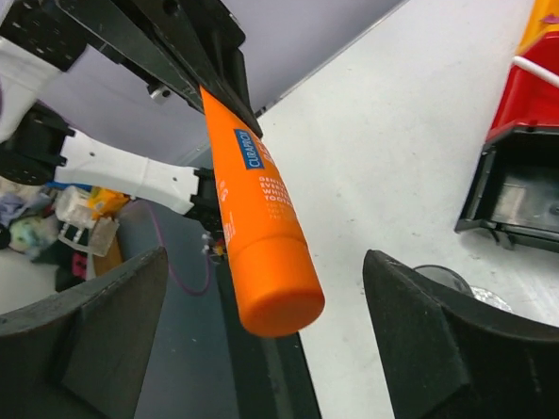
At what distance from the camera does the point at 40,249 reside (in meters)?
2.417

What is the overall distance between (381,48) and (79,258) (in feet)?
8.141

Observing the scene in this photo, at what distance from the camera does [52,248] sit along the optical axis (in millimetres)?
2440

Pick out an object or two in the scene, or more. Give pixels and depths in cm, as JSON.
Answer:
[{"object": "red bin", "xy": [537, 104], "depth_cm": 47.3}, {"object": "thin white toothbrush", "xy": [547, 75], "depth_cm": 43.3}, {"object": "cap", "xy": [275, 301], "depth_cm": 11.2}]

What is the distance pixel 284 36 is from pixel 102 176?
0.466 metres

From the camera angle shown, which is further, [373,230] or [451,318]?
[373,230]

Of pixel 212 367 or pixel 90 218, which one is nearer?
pixel 212 367

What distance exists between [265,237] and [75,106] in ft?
2.600

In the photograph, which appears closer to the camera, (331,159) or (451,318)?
(451,318)

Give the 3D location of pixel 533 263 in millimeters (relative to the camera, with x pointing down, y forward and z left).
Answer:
(60, 417, -284)

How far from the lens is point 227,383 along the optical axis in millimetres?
603

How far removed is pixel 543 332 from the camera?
0.217 ft

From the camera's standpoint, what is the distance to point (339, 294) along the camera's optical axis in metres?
0.543

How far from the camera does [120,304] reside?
0.101 meters

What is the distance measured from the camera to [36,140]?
463 millimetres

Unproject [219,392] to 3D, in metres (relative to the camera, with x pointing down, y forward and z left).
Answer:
(0.301, 0.605, 0.099)

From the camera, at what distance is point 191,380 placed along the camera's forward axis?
2.132 ft

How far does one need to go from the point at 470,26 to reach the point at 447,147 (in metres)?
0.210
